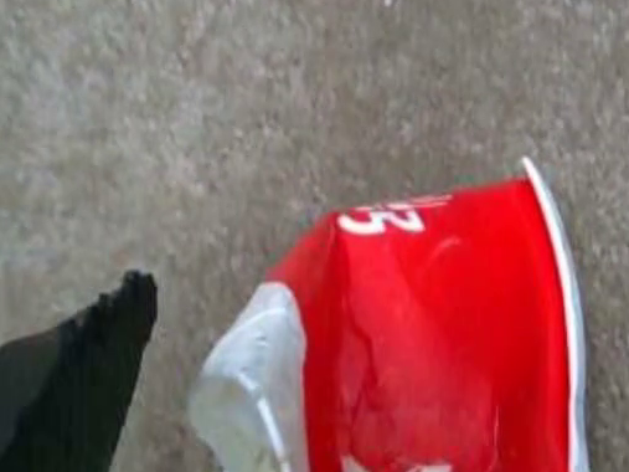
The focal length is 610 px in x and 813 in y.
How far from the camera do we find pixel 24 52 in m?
0.189

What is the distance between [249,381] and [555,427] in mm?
74

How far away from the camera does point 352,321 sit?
13.2cm

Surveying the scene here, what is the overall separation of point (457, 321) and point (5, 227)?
0.123m

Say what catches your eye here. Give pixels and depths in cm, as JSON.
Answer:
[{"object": "red-and-white wrapper", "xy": [443, 434], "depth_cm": 12.5}]

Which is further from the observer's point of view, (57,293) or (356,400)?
(57,293)

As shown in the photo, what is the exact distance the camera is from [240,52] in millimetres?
186

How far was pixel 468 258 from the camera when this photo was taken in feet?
0.466

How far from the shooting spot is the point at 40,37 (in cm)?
19.0

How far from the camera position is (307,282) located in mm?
126

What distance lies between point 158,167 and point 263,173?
0.098ft

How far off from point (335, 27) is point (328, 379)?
0.093 metres

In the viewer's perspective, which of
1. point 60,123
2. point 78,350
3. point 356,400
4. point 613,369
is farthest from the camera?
point 60,123

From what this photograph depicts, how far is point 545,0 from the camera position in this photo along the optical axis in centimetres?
18.7

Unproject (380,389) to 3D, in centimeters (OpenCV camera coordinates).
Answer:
(1.4, 2.4, 12.7)

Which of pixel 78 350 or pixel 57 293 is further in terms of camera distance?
pixel 57 293

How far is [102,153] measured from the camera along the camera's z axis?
178mm

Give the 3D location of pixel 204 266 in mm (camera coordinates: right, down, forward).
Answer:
(-29, 6, 166)
